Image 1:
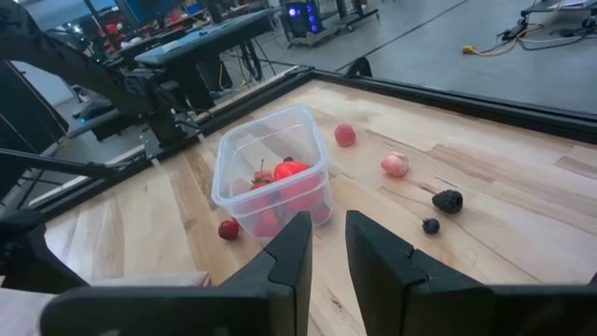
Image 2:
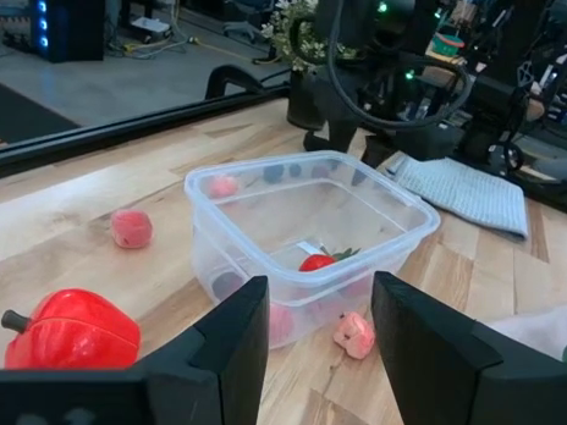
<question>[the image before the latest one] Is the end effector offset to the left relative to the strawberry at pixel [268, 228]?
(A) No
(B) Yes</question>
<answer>(A)</answer>
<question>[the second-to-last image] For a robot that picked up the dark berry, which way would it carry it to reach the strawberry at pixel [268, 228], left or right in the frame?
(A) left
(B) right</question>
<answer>(A)</answer>
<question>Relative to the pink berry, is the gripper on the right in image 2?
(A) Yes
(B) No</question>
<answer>(A)</answer>
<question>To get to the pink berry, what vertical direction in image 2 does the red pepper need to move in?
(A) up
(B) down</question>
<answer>(A)</answer>
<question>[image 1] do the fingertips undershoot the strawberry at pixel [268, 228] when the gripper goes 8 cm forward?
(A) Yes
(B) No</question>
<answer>(A)</answer>
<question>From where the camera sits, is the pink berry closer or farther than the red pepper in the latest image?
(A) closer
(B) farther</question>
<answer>(B)</answer>
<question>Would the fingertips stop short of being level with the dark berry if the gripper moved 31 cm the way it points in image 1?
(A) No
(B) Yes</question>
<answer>(A)</answer>
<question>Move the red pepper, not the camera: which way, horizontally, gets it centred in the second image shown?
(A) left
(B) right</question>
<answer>(B)</answer>
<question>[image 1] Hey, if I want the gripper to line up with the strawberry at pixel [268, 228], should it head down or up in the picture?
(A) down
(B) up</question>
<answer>(A)</answer>
